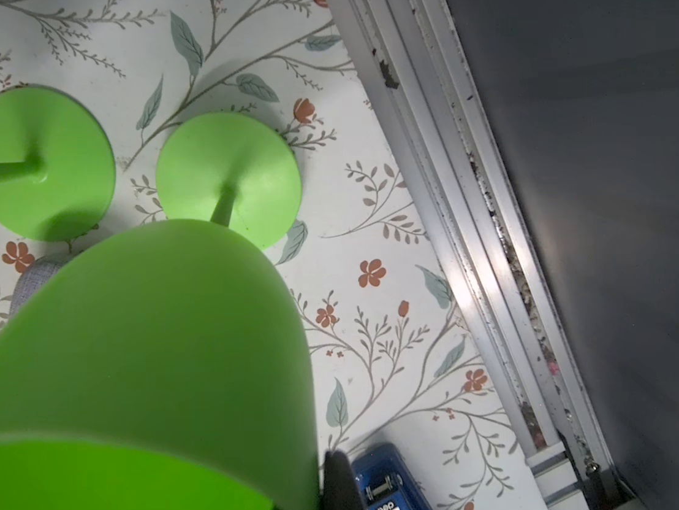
Tell me how far into the scene point (59, 118) sits, measured from the camera. [centimetres] No need to be exact. Write numbers in words. Twenty centimetres
Is point (354, 165) less than 39 centimetres from the camera? Yes
How far is point (439, 53) from where the picture was taken (centimetres)? No need to be exact. Write numbers in words. Twenty-six centimetres
Work out how far point (293, 215) is from the camera's viewpoint. [centimetres] No need to be exact. Write numbers in words. Twenty-two centimetres
Is point (327, 119) less than 30 centimetres away from where the picture was taken? Yes
Depth estimate for point (458, 391), please. [centimetres] No need to be exact. Write numbers in words. Twenty-seven centimetres
Estimate the camera's range to point (393, 407). [centimetres] No need to be exact. Write numbers in words. Twenty-seven centimetres
How much distance lies between point (439, 53) and point (393, 407), point to point (centimetres)? No need to be exact. Write numbers in words. Twenty-one centimetres
